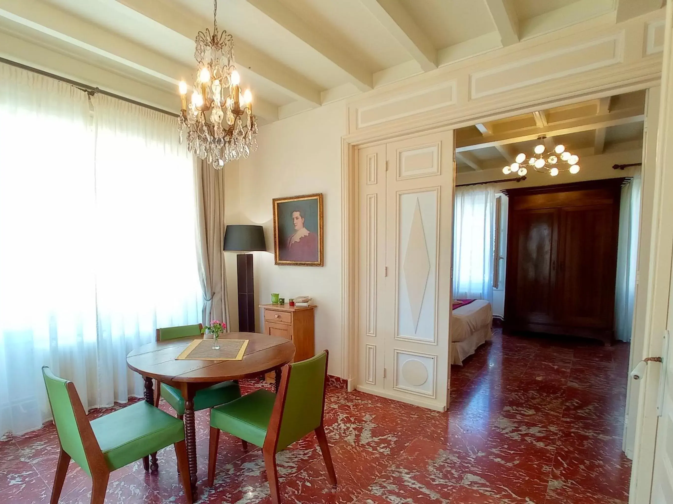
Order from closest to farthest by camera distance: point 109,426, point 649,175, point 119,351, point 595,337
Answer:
point 109,426
point 649,175
point 119,351
point 595,337

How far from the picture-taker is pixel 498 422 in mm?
2652

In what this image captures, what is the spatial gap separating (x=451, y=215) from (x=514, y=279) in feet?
10.2

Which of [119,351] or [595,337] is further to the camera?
[595,337]

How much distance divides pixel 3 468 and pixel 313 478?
6.57 ft

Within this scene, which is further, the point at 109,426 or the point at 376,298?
the point at 376,298

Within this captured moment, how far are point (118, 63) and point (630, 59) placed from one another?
382 centimetres

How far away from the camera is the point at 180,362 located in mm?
1933

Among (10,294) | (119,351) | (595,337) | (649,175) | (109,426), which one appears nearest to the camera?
(109,426)

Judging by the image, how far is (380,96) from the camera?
3037 millimetres

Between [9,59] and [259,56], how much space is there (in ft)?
5.90

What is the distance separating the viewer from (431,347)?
2.93 metres

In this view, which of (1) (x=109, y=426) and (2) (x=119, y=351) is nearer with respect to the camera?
(1) (x=109, y=426)

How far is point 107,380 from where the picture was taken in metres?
2.95

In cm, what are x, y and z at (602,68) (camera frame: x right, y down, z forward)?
(174, -120, 213)

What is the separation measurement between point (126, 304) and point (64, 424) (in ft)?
5.51

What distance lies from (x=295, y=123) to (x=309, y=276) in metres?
1.70

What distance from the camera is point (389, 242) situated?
313 cm

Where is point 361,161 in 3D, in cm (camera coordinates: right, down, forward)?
(25, -90, 327)

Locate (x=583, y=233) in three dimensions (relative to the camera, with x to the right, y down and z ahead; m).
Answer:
(3.55, -0.27, 4.69)

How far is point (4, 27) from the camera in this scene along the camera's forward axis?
2322 millimetres

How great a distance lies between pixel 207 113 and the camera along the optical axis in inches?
129

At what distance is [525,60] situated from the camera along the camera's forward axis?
2.38 meters
